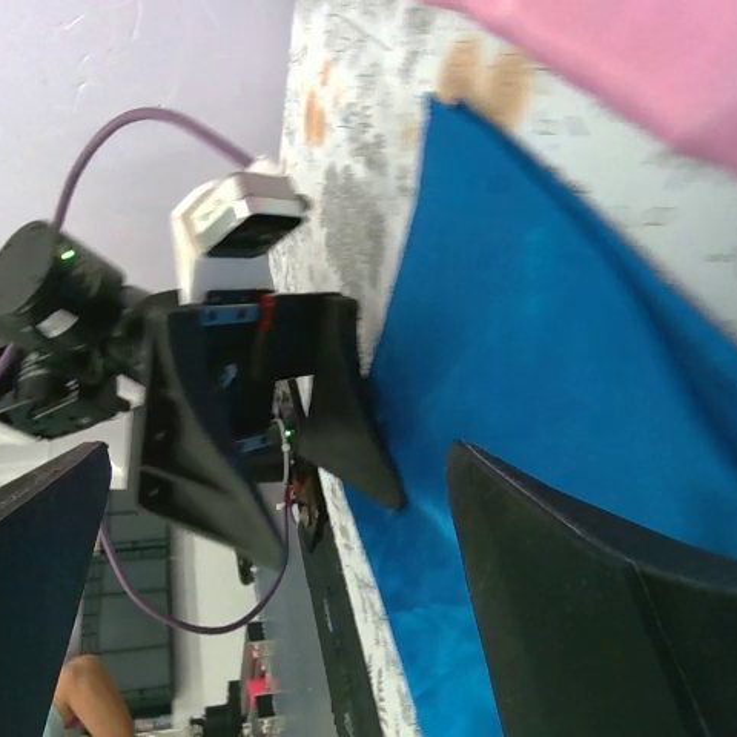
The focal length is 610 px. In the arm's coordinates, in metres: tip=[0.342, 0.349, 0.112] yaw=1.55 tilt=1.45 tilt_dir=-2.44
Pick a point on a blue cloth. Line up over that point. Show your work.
Blue cloth: at (535, 344)
Where the gripper would land: (609, 443)
Error right in the image ~ -0.037 m
Error up in the image ~ 0.027 m
Image right, in the arm's axes = (cos(yaw), sin(yaw)) = (cos(1.55), sin(1.55)) = (0.021, 1.000)
Image up, in the arm's axes = (-sin(yaw), cos(yaw)) = (-1.000, 0.021)
Move = error right * image right + error up * image up = -0.037 * (0.021, 1.000) + 0.027 * (-1.000, 0.021) = (-0.028, -0.036) m
Goal = tip + move = (0.342, 0.349) + (-0.028, -0.036) = (0.314, 0.313) m
Length of the move = sqrt((-0.028)**2 + (-0.036)**2) = 0.046 m
Lined up before moving (within 0.02 m)? 0.046 >= 0.02, so no
